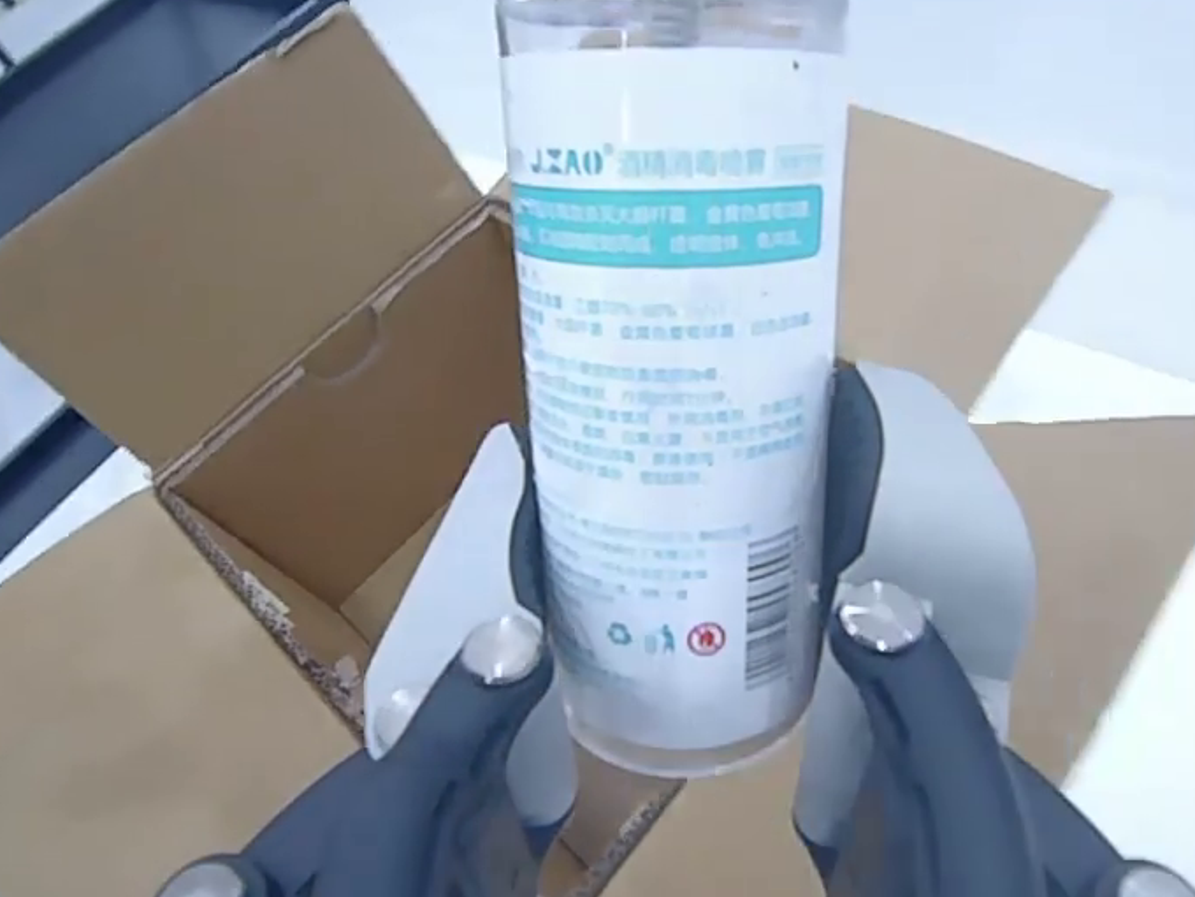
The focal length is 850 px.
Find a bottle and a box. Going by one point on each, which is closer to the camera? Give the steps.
Bottle: at (668, 76), depth ≈ 8.2 cm
Box: at (278, 296), depth ≈ 41.5 cm
Comparison: 8.2 < 41.5
Closer: bottle
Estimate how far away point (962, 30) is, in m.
1.842
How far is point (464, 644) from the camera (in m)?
0.085
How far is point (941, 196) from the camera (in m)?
0.372
